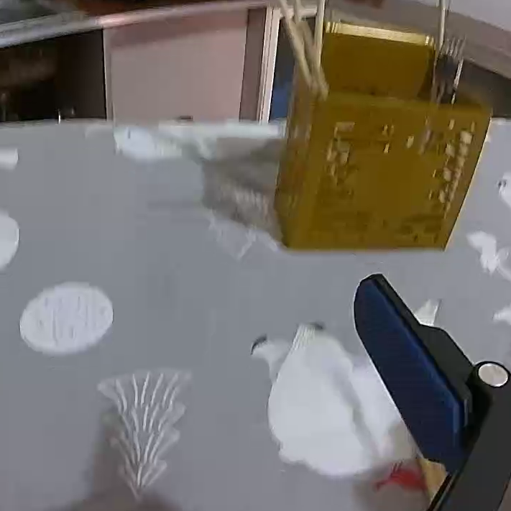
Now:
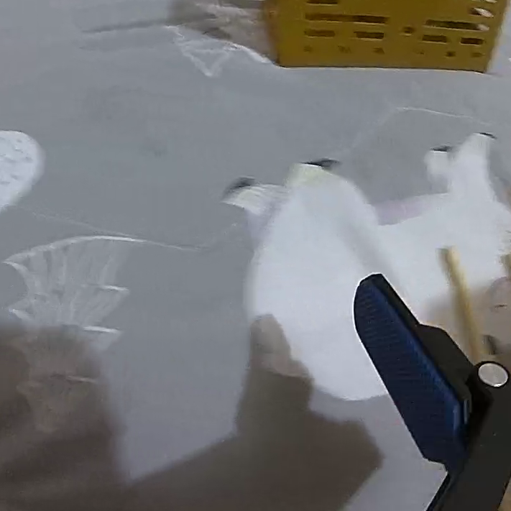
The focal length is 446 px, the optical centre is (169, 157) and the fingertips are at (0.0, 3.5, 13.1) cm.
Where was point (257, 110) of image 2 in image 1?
[273, 285]
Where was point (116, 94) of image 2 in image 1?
[167, 265]
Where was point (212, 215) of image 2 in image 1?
[242, 361]
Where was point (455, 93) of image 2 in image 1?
[416, 269]
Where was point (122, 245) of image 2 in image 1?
[181, 378]
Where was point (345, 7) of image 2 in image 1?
[341, 209]
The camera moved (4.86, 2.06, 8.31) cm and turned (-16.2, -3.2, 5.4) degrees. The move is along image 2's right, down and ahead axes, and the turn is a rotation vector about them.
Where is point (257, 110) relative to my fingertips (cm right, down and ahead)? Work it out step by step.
Match in image 1: (273, 285)
Lens distortion: too large to triangulate
Depth: about 22.4 cm
Right of the camera = (x - centre x) * depth / focal length = (257 - 169) * 22.4 / 446 = 4.4 cm
Down from the camera = (y - centre y) * depth / focal length = (110 - 157) * 22.4 / 446 = -2.4 cm
From the fingertips = (right, down, depth) - fingertips = (4.4, -2.4, 22.4) - (0.0, 3.5, 13.1) = (4.4, -5.9, 9.3) cm
If I closed now, would that point be between the fingertips? no
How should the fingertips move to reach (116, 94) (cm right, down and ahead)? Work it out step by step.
Match in image 1: (167, 265)
Lens distortion: small
Without the rotation = (167, 265) rotated by (16.2, 3.2, -5.4) degrees = (196, 136)
Parallax in x = 196 - 116 = 80 px
Pixels from centre = 196 - 169 = 27 px
Depth = (focal length * move right - pixels from centre * move ahead) / parallax = (446 * 4.86 - 27 * 8.31) / 80 = (2167.56 - 224.37) / 80 = 1943.19 / 80 = 24.3 cm
Right of the camera = (x - centre x) * depth / focal length = (116 - 169) * 24.3 / 446 = -2.9 cm
Down from the camera = (y - centre y) * depth / focal length = (94 - 157) * 24.3 / 446 = -3.4 cm
From the fingertips = (right, down, depth) - fingertips = (-2.9, -3.4, 24.3) - (0.0, 3.5, 13.1) = (-2.9, -6.9, 11.2) cm
If I closed now, would that point be between the fingertips? no
